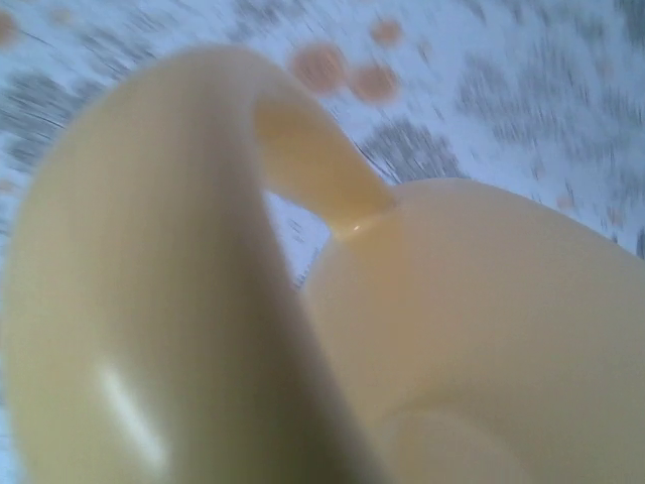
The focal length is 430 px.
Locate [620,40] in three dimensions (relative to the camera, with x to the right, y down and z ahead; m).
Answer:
(0.197, -0.134, 0.300)

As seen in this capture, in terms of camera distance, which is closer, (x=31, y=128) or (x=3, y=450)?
(x=3, y=450)

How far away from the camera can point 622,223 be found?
0.935ft

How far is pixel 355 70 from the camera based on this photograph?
298 mm

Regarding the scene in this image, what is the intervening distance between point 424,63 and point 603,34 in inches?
4.70

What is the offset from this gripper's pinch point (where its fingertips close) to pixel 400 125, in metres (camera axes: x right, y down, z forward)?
(0.056, -0.112, 0.198)

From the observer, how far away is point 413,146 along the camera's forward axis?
0.957 ft

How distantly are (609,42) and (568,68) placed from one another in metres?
0.032

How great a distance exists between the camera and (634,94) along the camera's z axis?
0.295 meters

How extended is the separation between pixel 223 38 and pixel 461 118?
173 millimetres

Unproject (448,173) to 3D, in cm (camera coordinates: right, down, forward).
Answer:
(8.2, -4.5, 29.0)

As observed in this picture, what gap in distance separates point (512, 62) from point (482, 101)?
3.4 centimetres

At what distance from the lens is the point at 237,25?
30.3 cm

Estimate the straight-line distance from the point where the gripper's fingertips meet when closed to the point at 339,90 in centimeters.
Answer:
24.5

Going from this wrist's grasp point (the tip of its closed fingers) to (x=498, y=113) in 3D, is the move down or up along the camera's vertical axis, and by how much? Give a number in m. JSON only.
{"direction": "up", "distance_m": 0.120}

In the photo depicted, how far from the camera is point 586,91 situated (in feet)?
0.970

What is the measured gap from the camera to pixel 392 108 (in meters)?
0.295

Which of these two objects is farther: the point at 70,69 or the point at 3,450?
the point at 70,69

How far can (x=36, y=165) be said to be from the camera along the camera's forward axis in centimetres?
29.1

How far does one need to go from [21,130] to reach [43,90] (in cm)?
3.3

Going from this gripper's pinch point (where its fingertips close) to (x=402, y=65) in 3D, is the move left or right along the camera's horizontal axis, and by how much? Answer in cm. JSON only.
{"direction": "right", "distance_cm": 5.8}

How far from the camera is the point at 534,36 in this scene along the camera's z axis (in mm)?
300

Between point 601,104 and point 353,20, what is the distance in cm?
17.4

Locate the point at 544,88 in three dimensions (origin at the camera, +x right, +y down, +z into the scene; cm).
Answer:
(14.7, -10.2, 29.6)
